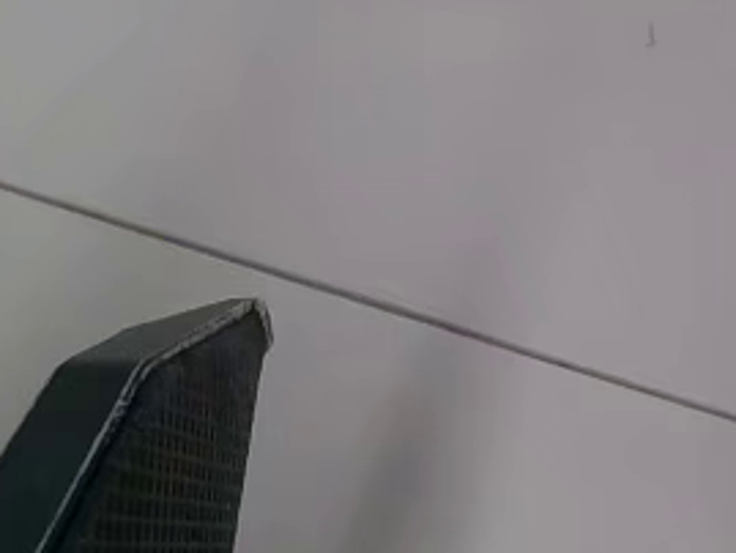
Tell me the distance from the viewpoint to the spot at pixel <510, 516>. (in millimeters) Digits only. 218
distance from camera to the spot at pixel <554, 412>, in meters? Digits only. 0.237
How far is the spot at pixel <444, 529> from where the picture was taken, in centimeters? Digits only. 21.3
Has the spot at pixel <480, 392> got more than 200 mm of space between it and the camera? Yes
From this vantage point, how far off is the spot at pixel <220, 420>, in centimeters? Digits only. 9.1
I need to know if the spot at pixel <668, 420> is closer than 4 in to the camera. No
